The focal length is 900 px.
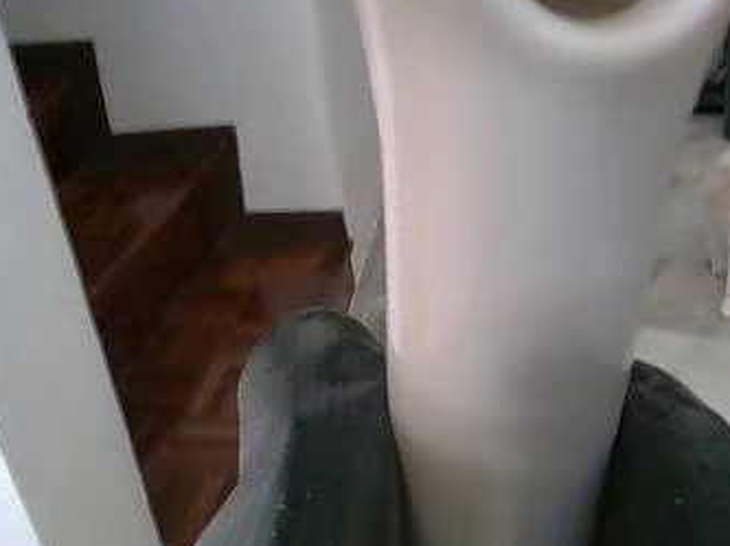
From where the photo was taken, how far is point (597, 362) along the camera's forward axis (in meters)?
0.067

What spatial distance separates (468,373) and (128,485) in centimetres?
74.5

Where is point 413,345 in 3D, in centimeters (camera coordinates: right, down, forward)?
(0.4, 0.6, 7.0)

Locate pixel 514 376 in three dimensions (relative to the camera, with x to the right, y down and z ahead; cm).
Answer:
(1.1, 0.8, 6.7)

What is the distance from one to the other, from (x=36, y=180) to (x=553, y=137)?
63.4 cm

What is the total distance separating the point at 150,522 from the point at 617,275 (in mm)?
797

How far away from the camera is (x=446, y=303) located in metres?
0.066

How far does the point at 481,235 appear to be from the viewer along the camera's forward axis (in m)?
0.062

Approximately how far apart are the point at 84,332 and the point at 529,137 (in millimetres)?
681

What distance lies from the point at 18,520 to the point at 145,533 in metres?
0.185

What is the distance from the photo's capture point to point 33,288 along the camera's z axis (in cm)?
63.6

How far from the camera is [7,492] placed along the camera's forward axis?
608 millimetres

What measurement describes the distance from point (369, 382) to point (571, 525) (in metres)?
0.022

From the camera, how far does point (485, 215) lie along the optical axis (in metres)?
0.062

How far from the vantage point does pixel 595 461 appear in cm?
7.4

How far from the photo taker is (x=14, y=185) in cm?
61.7

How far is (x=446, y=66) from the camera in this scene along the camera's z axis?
6.0cm

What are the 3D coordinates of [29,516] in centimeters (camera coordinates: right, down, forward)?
(-23.1, 16.8, 62.3)
